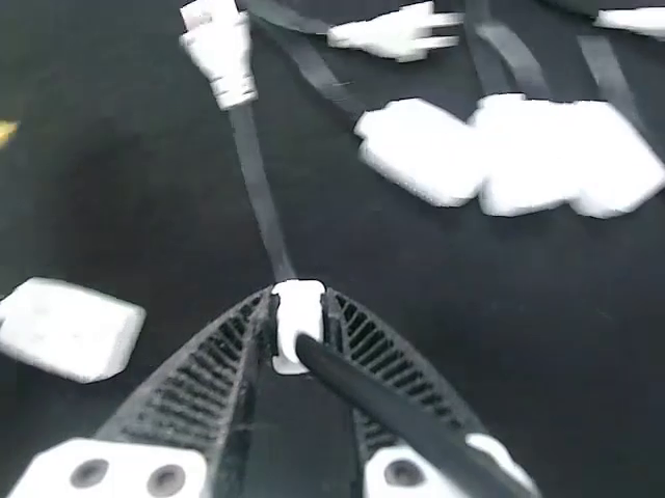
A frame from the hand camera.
Operator: the point at (275, 214) or the point at (190, 461) nearer to camera
Answer in a sentence.
Robot: Weighing the point at (275, 214) against the point at (190, 461) for camera distance, the nearer is the point at (190, 461).
Operator: How far is the point at (542, 376) from where the picture was taken? Measure in inches. Use a full sentence.
Robot: The camera's distance to the point at (542, 376) comes out to 8.7 inches.
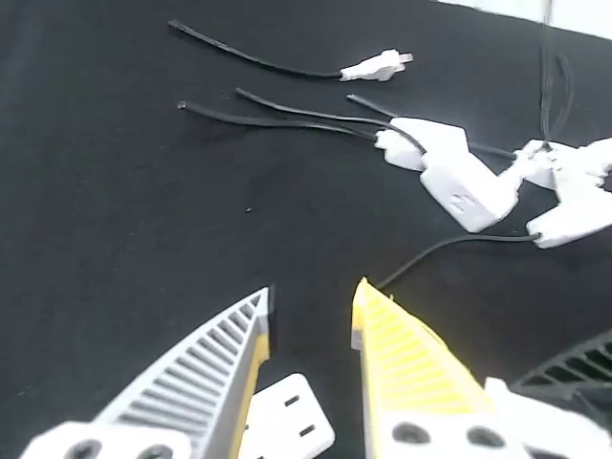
Operator: How far is the point at (475, 269) from where the picture was taken? Measure in inches. Use a full sentence.
Robot: The camera's distance to the point at (475, 269) comes out to 10.1 inches.
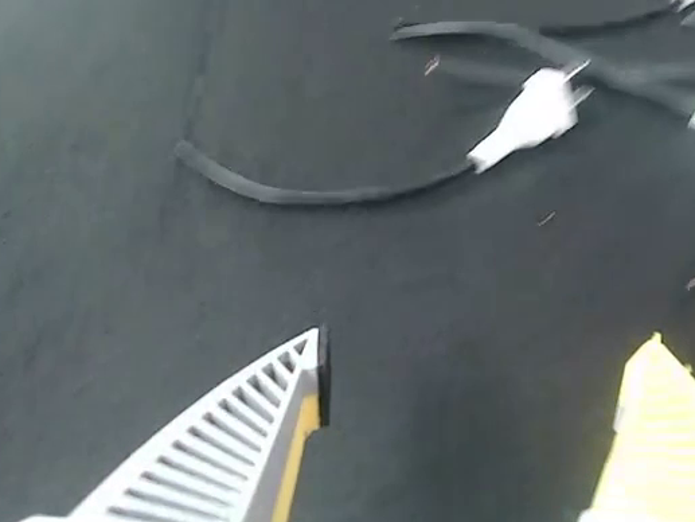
Operator: How far is the point at (410, 203) from where the picture was taken? Measure in inches. Use a full sentence.
Robot: The camera's distance to the point at (410, 203) comes out to 9.0 inches.
